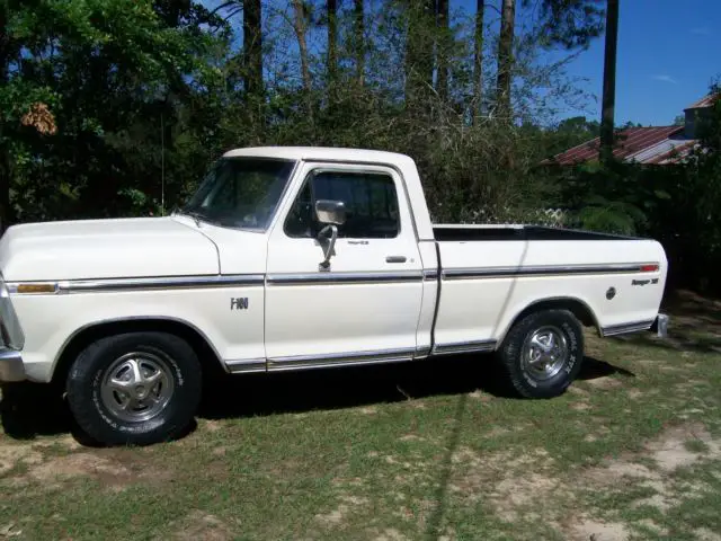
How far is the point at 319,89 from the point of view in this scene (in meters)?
9.84

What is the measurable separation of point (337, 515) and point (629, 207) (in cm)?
861

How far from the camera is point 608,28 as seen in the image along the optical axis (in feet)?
51.8

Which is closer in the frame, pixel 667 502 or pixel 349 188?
pixel 667 502

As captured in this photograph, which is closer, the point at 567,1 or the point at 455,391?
the point at 455,391

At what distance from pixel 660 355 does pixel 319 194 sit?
479 cm

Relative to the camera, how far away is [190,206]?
19.4 ft

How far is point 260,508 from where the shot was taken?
4203mm

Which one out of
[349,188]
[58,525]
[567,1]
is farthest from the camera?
[567,1]

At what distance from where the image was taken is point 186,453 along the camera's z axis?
4.90m

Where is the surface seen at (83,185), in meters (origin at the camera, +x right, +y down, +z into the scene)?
(-3.55, -1.09, 9.64)

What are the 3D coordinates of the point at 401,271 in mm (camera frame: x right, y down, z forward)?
(302, 4, 5512)

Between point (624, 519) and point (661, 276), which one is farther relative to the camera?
point (661, 276)

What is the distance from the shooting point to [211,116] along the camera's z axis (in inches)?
385

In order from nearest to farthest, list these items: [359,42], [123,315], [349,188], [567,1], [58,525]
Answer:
[58,525] < [123,315] < [349,188] < [359,42] < [567,1]

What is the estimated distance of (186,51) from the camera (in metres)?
8.70

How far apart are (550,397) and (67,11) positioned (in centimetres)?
572

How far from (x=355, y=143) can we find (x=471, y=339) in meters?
4.46

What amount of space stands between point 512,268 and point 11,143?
5397 mm

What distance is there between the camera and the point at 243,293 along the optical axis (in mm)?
4996

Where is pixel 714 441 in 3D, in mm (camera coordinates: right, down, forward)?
(2651, 1277, 5617)

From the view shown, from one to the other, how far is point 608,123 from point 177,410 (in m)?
12.3

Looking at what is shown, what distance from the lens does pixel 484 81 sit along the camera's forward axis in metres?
10.3
